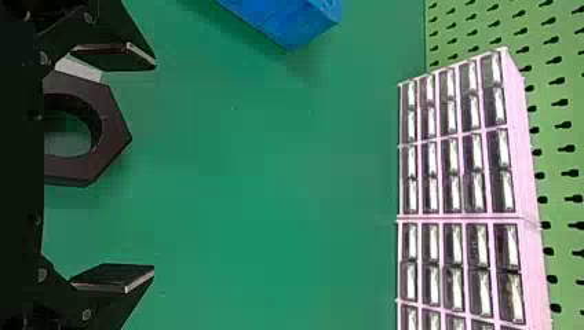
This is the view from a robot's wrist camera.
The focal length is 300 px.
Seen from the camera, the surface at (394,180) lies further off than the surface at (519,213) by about 17.1 cm.
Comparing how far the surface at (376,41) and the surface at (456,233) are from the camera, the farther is the surface at (376,41).
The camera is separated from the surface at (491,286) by 48.5 cm.
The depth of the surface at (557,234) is 55.8 cm.
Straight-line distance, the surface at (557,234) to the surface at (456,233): 19.9 cm.
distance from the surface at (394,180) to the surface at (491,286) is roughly 26.1 cm
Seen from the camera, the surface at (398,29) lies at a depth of 76.9 cm.
